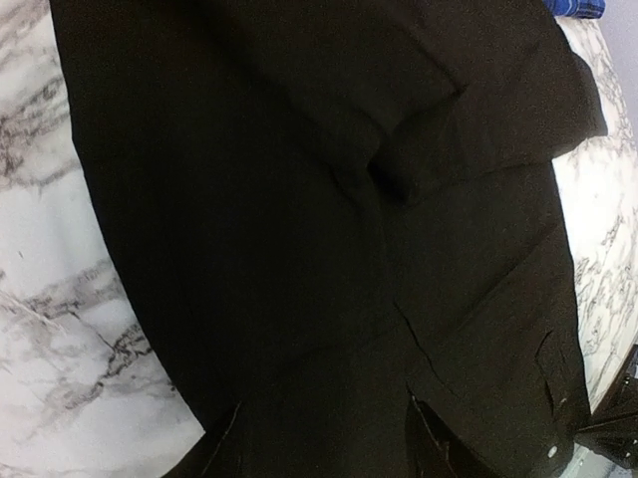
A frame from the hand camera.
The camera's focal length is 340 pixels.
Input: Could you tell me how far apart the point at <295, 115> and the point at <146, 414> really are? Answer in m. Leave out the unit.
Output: 0.130
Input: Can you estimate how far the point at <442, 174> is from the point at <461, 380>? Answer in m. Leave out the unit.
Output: 0.113
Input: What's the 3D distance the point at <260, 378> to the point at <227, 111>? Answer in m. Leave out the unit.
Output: 0.102
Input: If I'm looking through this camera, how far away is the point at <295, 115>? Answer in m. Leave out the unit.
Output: 0.119
